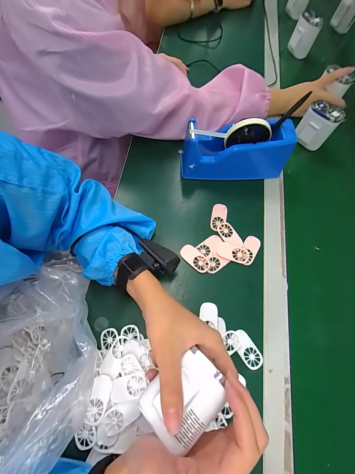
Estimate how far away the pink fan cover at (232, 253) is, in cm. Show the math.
Edges: (217, 248), (248, 257)
Actual size ≈ 5.9 cm
Apparent size = sqrt((248 - 217)^2 + (257 - 248)^2) = 32 px
Focal length ≈ 220 px
Depth = focal length * actual size / apparent size = 220 * 5.9 / 32 = 40.6 cm
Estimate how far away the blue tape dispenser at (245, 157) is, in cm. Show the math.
Edges: (181, 150), (293, 149)
Actual size ≈ 21.4 cm
Apparent size = sqrt((293 - 181)^2 + (150 - 149)^2) = 112 px
Depth = focal length * actual size / apparent size = 220 * 21.4 / 112 = 42.0 cm
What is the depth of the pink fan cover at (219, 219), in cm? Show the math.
Edges: (220, 203), (215, 231)
Actual size ≈ 5.3 cm
Apparent size = sqrt((220 - 215)^2 + (231 - 203)^2) = 28 px
Depth = focal length * actual size / apparent size = 220 * 5.3 / 28 = 41.6 cm
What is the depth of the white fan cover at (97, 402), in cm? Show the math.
Edges: (105, 374), (93, 425)
Actual size ≈ 7.1 cm
Apparent size = sqrt((105 - 93)^2 + (425 - 374)^2) = 52 px
Depth = focal length * actual size / apparent size = 220 * 7.1 / 52 = 30.0 cm
